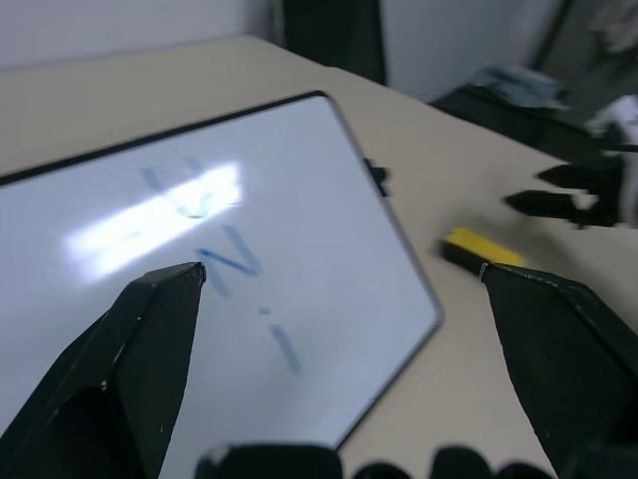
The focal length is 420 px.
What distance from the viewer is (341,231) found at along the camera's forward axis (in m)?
0.28

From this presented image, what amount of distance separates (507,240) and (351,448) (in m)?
0.28

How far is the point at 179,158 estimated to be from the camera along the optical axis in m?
0.22

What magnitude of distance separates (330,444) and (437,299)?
0.519 ft

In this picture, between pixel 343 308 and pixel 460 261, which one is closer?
pixel 343 308

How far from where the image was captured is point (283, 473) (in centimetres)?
4.9

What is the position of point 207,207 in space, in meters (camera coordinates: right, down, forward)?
(-0.060, -0.017, 0.226)

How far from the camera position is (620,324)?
0.231 feet

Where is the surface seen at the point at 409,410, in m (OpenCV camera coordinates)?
(0.058, 0.109, 0.268)

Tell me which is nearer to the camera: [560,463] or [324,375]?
[560,463]

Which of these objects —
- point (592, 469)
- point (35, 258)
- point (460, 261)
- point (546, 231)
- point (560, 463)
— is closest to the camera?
point (592, 469)

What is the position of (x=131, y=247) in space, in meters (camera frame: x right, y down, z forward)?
(-0.088, 0.004, 0.196)

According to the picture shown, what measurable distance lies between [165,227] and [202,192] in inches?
1.16

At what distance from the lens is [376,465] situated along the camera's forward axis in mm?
55

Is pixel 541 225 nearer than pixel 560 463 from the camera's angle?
No

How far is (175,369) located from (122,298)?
1.9 cm

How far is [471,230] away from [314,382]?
0.861ft

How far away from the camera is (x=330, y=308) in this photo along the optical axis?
25.9cm

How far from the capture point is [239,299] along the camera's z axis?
0.22 metres

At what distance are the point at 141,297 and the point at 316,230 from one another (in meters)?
0.20

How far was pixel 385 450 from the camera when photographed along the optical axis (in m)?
0.24

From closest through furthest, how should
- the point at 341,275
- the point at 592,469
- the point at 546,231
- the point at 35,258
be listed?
the point at 592,469, the point at 35,258, the point at 341,275, the point at 546,231

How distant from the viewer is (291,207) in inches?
10.27
